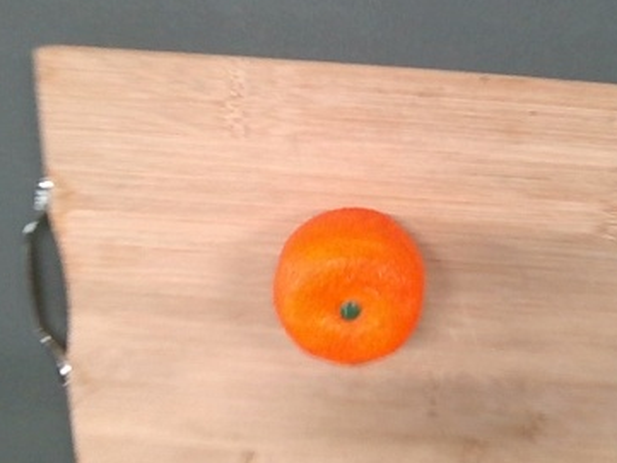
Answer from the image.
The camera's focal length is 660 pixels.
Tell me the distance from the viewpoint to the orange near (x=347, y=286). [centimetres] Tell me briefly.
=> The z-distance from the camera to the orange near (x=347, y=286) is 27 centimetres.
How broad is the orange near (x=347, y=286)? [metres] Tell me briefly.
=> The real-world width of the orange near (x=347, y=286) is close to 0.07 metres.
